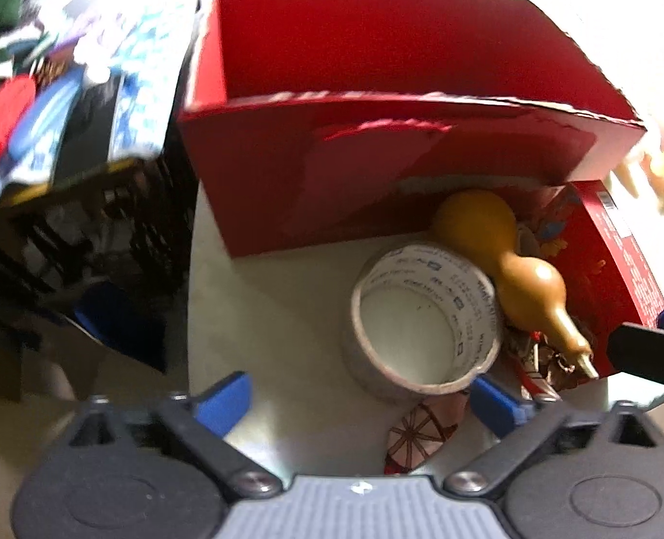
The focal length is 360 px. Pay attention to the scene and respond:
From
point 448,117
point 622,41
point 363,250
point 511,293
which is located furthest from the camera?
point 622,41

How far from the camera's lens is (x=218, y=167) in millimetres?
163

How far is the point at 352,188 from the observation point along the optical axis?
0.201 metres

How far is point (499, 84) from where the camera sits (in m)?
0.334

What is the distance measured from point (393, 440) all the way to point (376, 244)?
13.8 cm

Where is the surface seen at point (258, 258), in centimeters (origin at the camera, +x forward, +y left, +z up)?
(25.3, 5.2, 0.8)

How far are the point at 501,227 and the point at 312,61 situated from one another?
0.763 feet

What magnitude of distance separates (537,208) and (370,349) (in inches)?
7.54

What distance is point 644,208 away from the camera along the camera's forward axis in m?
0.312

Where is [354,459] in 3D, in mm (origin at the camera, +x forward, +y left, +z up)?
(200, -12, -117)

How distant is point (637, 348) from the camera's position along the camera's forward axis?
0.142 meters

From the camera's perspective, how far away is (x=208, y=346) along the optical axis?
226 millimetres

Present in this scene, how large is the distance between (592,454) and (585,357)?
0.114 metres

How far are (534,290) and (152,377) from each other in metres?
1.076

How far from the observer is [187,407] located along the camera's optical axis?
100 mm

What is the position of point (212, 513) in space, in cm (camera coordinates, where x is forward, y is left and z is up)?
(4.8, 2.1, -4.1)

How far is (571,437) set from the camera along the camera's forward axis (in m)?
0.071

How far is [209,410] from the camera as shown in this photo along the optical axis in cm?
10.4

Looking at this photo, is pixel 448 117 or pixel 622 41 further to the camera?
pixel 622 41

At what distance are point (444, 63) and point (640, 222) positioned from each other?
0.946 feet

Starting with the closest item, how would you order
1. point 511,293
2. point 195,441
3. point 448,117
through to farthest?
point 195,441 < point 448,117 < point 511,293

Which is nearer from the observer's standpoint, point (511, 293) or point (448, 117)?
point (448, 117)

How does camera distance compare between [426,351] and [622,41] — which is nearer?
[426,351]
